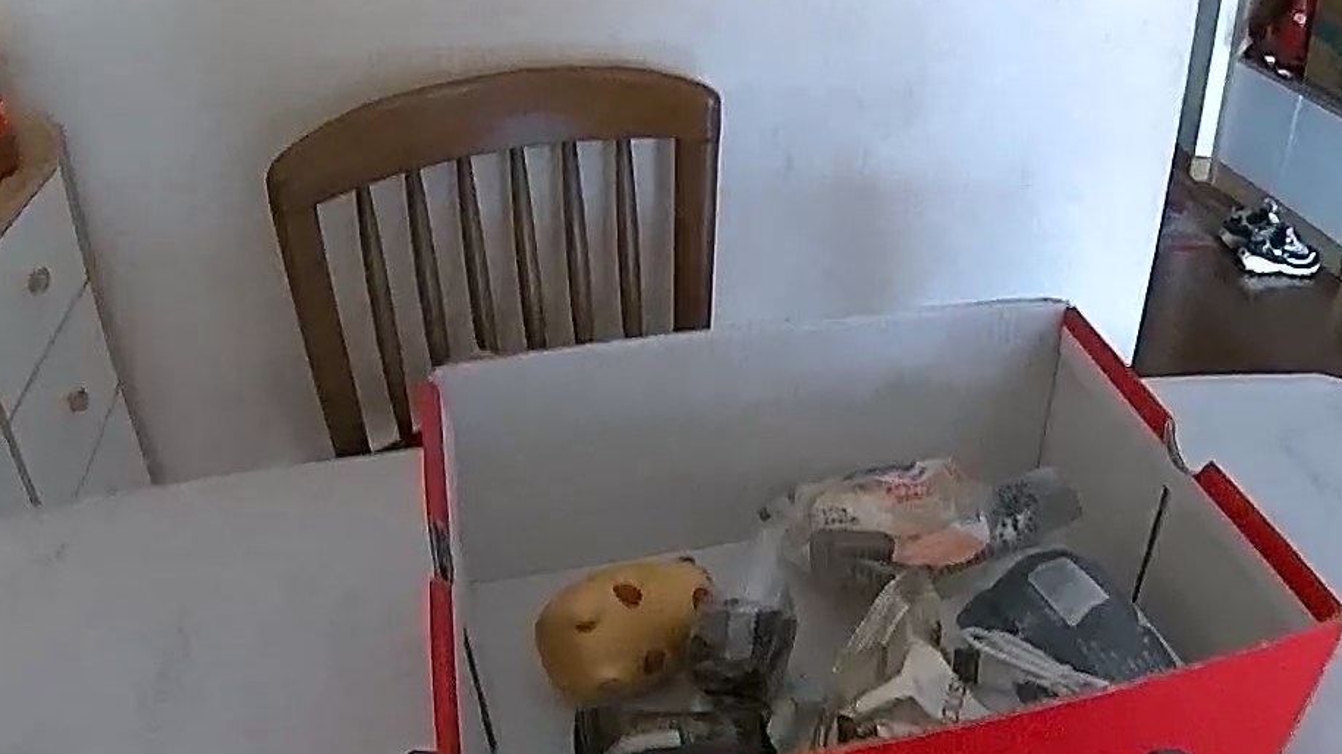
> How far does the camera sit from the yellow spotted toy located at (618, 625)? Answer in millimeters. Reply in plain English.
The yellow spotted toy located at (618, 625) appears at a camera distance of 392 millimeters.
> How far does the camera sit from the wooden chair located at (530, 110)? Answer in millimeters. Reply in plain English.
The wooden chair located at (530, 110) appears at a camera distance of 994 millimeters.
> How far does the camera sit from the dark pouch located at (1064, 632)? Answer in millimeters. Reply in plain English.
The dark pouch located at (1064, 632) appears at a camera distance of 395 millimeters.
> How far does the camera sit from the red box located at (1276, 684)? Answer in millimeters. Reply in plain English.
The red box located at (1276, 684) appears at a camera distance of 322 millimeters.
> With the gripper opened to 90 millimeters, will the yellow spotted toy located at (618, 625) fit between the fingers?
Yes.
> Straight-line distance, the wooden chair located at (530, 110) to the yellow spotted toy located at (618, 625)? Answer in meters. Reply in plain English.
The Euclidean distance from the wooden chair located at (530, 110) to the yellow spotted toy located at (618, 625) measures 0.76 meters.
